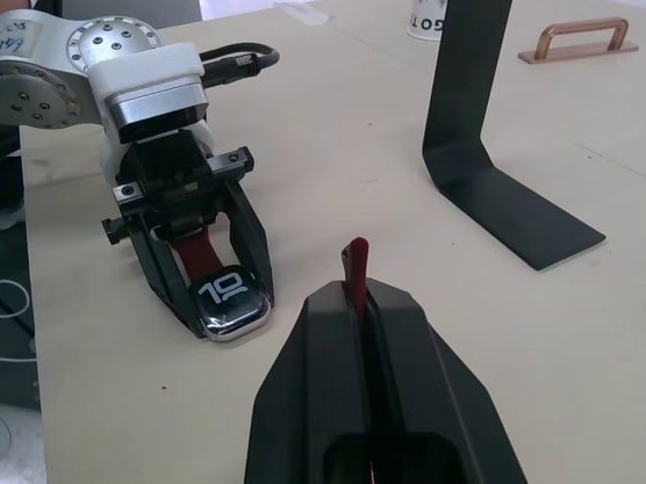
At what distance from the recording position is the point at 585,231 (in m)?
0.29

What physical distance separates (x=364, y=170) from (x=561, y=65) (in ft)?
0.97

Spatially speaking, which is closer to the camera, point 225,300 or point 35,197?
point 225,300

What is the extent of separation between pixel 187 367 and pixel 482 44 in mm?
259

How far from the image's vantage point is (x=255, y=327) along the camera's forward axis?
23.0 cm

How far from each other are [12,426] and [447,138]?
0.41 meters

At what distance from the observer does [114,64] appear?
0.21 m

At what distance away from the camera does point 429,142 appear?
0.33m

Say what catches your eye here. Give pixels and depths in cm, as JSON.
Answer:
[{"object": "strap", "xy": [357, 275], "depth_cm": 8.4}]

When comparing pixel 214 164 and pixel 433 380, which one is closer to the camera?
pixel 433 380

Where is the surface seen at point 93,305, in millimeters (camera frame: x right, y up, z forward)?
(-126, -35, 246)

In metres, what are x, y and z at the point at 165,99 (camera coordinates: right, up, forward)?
(-0.075, 0.068, 0.216)

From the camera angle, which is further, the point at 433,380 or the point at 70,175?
the point at 70,175

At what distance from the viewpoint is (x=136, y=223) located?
23.7 cm

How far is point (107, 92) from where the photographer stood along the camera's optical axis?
0.21 metres

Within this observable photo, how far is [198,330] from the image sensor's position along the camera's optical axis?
223 mm

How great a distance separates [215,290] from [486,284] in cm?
14.7

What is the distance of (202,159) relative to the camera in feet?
0.80
